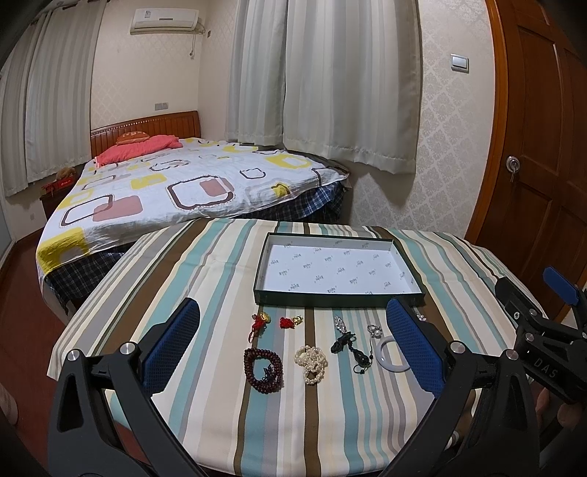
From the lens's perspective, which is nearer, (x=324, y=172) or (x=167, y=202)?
(x=167, y=202)

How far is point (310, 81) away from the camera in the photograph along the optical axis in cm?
103.8

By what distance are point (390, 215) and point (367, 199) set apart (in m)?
0.160

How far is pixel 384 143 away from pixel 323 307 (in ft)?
2.786

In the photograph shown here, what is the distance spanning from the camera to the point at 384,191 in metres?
1.101

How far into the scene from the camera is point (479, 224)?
30.26 inches

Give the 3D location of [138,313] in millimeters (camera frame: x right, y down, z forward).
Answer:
(-288, 143, 330)

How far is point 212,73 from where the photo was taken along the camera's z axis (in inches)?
76.19

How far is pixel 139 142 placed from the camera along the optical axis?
168.7 centimetres

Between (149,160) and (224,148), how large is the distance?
23.75 inches

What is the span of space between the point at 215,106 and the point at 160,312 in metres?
2.426

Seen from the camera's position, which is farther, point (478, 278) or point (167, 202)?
point (167, 202)

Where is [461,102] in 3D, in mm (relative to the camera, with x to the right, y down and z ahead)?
(726, -581, 643)

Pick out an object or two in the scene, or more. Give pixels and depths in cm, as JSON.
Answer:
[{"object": "desk", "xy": [176, 272], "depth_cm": 44.8}]

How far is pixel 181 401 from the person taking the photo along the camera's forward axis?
0.212 metres

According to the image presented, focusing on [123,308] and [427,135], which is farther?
[427,135]

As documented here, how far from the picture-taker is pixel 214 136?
7.486ft

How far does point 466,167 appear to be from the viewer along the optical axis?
744 millimetres
